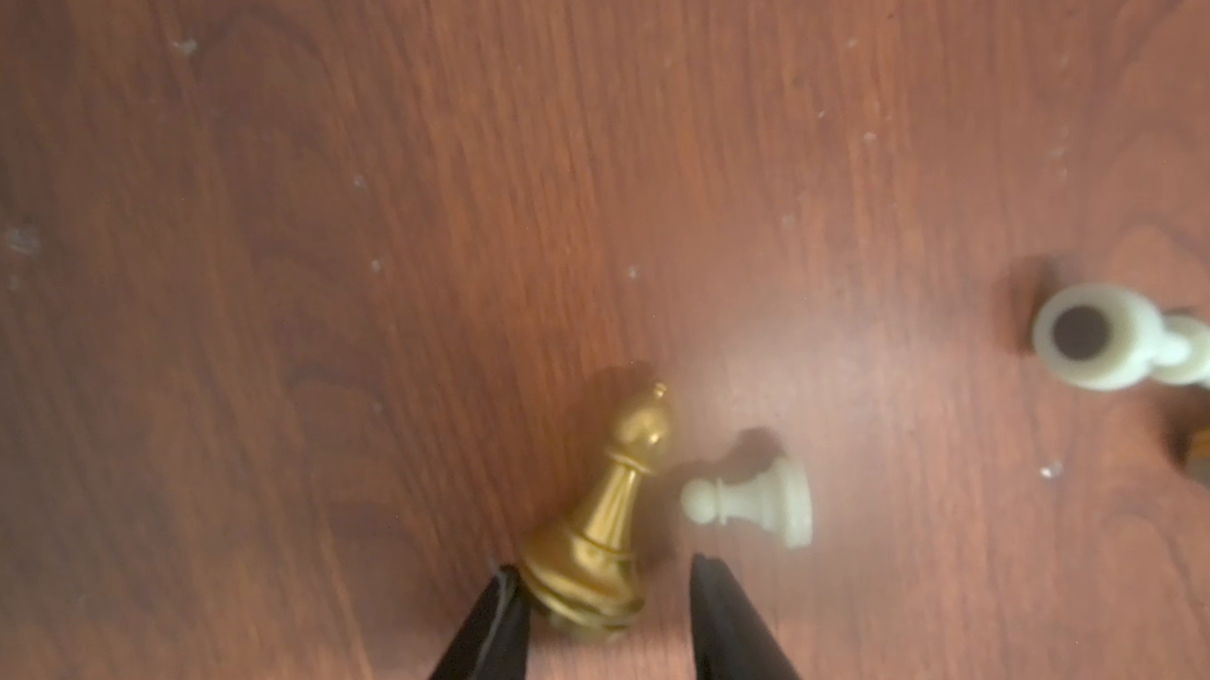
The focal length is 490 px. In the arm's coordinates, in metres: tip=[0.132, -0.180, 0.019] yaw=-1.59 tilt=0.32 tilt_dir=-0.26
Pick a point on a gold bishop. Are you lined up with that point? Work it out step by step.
Gold bishop: pixel (607, 516)
Where the gripper would land: (617, 570)
Gap right in the picture ≈ -0.001 m
Gap up in the picture ≈ 0.009 m
Picture right, in the arm's axes = (cos(yaw), sin(yaw)) = (cos(-1.59), sin(-1.59)) = (-0.019, -1.000)
Picture up, in the arm's axes = (-sin(yaw), cos(yaw)) = (1.000, -0.019)
Move = gap right * picture right + gap up * picture up = -0.001 * (-0.019, -1.000) + 0.009 * (1.000, -0.019) = (0.009, 0.001) m
Goal = tip + move = (0.132, -0.180) + (0.009, 0.001) = (0.141, -0.179) m
Distance to move = sqrt(0.009^2 + 0.001^2) = 0.009 m
Lined up (within 0.02 m)? 0.009 < 0.02, so yes
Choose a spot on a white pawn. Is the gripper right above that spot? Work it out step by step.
White pawn: pixel (755, 501)
Where the gripper would land: (617, 570)
Gap right in the picture ≈ 0.030 m
Gap up in the picture ≈ 0.008 m
Picture right, in the arm's axes = (cos(yaw), sin(yaw)) = (cos(-1.59), sin(-1.59)) = (-0.019, -1.000)
Picture up, in the arm's axes = (-sin(yaw), cos(yaw)) = (1.000, -0.019)
Move = gap right * picture right + gap up * picture up = 0.030 * (-0.019, -1.000) + 0.008 * (1.000, -0.019) = (0.007, -0.030) m
Goal = tip + move = (0.132, -0.180) + (0.007, -0.030) = (0.139, -0.210) m
Distance to move = sqrt(0.007^2 + (-0.030)^2) = 0.031 m
Lined up (within 0.02 m)? 0.031 >= 0.02, so no
